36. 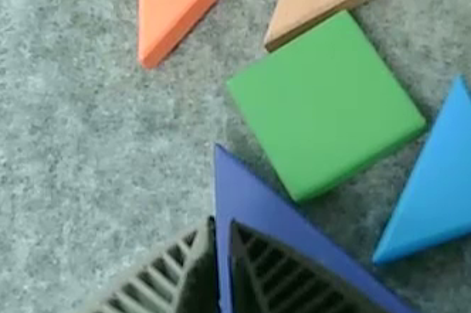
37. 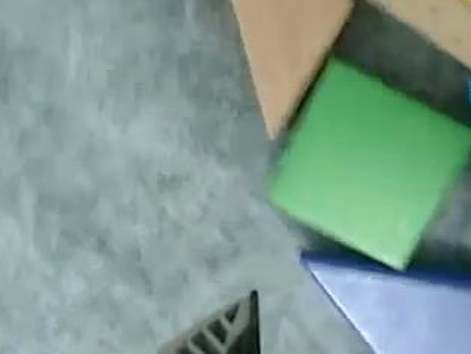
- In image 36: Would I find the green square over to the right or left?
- Right
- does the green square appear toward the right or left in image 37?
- Right
